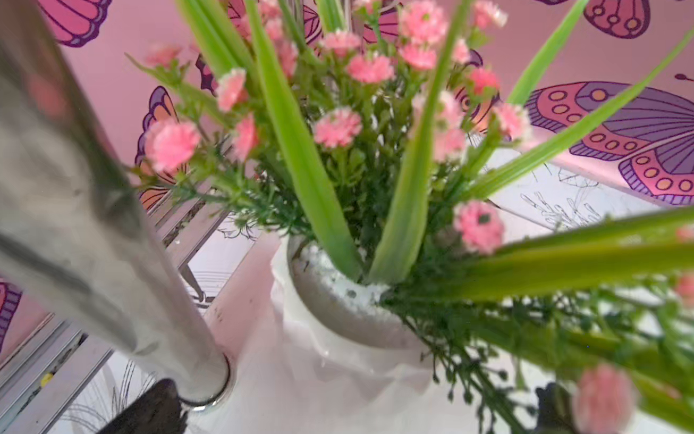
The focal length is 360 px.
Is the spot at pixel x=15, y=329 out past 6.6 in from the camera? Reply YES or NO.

YES

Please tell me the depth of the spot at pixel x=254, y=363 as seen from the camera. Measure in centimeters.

about 19.5 cm

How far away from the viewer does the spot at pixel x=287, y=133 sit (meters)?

about 0.076 m

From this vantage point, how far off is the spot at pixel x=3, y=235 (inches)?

about 2.9 in

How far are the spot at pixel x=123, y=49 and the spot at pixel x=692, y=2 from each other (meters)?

about 0.461 m

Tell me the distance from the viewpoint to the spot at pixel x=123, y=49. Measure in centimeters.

about 27.8 cm

